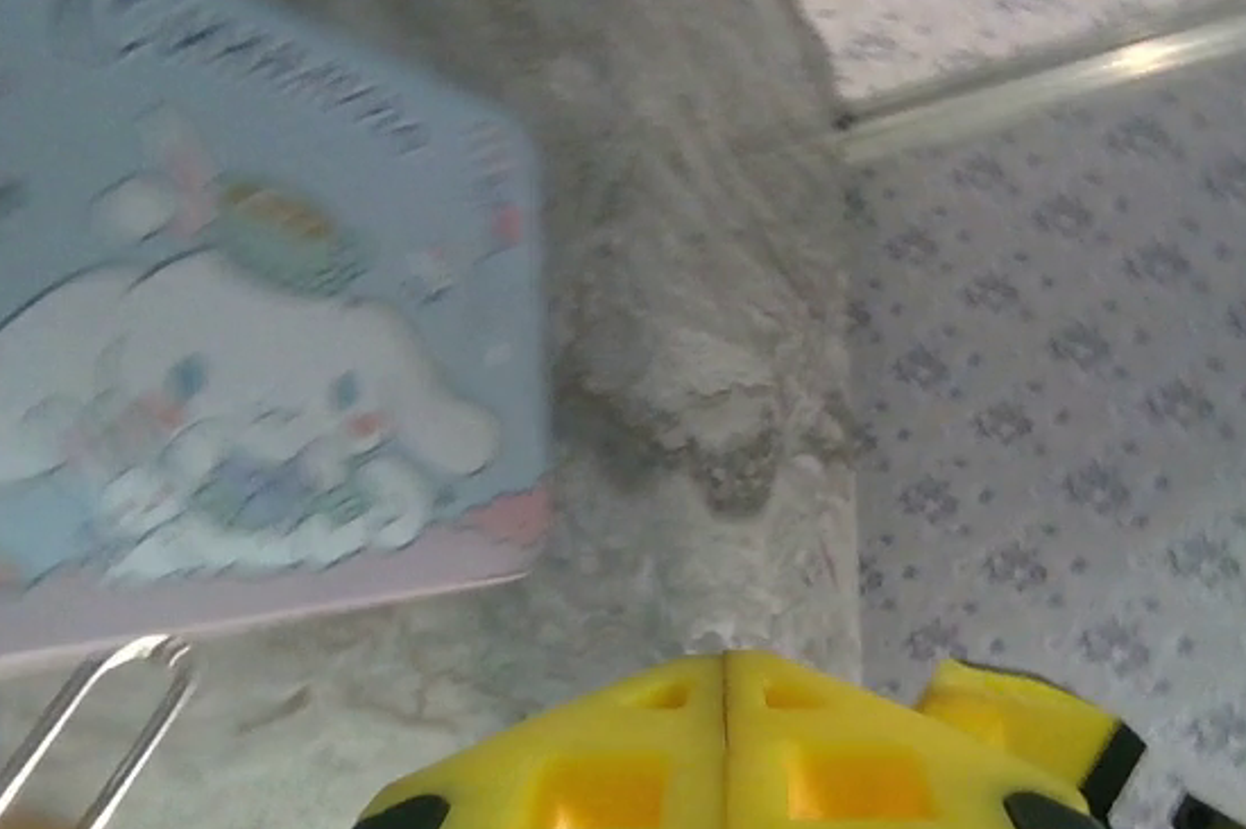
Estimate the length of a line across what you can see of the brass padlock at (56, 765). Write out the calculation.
Physical span ≈ 2.5 cm
Opposite edges: (20, 745), (119, 800)
Span in pixels = √((119 − 20)² + (800 − 745)²) = 113 px
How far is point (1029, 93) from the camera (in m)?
0.78
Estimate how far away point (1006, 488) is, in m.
0.71
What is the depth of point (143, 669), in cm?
21.8
